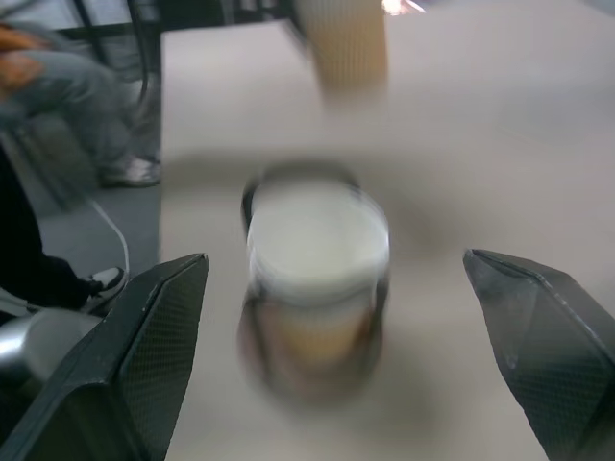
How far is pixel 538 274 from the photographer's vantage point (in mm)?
74

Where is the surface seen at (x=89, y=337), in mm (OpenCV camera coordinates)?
(-36, 18, 63)

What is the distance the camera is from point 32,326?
37.6 centimetres

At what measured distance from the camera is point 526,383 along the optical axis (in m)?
0.076

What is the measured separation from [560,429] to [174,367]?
7.3 centimetres

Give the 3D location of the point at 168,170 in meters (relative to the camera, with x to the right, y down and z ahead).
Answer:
(-0.148, -0.066, 0.415)

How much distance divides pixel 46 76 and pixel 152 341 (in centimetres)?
126.3

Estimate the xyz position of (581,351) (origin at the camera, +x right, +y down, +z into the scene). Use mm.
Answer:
(45, 20, 61)

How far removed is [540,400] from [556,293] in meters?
0.021

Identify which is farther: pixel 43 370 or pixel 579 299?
pixel 43 370

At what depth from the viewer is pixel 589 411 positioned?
0.060 meters

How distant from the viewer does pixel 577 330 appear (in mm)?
63

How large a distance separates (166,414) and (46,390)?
2.3cm

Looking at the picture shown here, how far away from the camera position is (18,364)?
35.4 cm

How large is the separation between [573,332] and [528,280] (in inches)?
0.54

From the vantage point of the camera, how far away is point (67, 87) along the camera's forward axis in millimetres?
1070

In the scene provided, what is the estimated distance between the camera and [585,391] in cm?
6.1

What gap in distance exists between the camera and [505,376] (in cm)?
8.3
